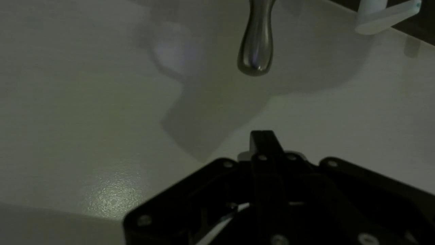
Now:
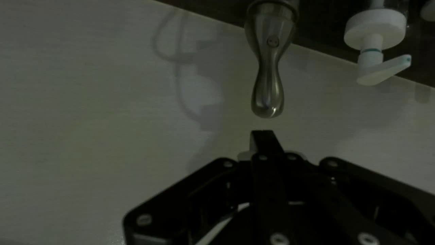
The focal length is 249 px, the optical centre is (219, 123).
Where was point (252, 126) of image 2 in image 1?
[236, 86]
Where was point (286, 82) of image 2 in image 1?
[274, 33]
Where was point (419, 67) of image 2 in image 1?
[417, 18]
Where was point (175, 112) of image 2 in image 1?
[151, 68]
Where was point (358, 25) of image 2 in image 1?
out of view
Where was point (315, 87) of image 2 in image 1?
[305, 40]
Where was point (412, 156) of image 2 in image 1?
[395, 112]
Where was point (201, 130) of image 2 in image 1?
[180, 88]
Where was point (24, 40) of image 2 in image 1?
out of view
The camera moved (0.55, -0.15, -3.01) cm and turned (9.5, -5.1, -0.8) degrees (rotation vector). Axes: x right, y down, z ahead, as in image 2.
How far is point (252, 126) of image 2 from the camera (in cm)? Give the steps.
In image 1: (236, 86)
Lens distortion: small
Without the rotation = (236, 86) rotated by (-9.5, 5.1, 0.8) degrees = (258, 128)
Disparity in x = 258 - 252 = 6 px, too small to triangulate
Depth by eye ≈ 36.4 cm
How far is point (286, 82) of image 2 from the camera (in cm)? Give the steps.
In image 1: (274, 33)
Lens distortion: small
Without the rotation = (274, 33) rotated by (-9.5, 5.1, 0.8) degrees = (296, 77)
Disparity in x = 296 - 286 = 10 px
Pixels from centre = 296 - 219 = 77 px
Depth = (focal length * move right - pixels from centre * move ahead) / disparity = (249 * 0.55 - 77 * (-3.01)) / 10 = (136.95 - (-231.77)) / 10 = 368.72 / 10 = 36.9 cm
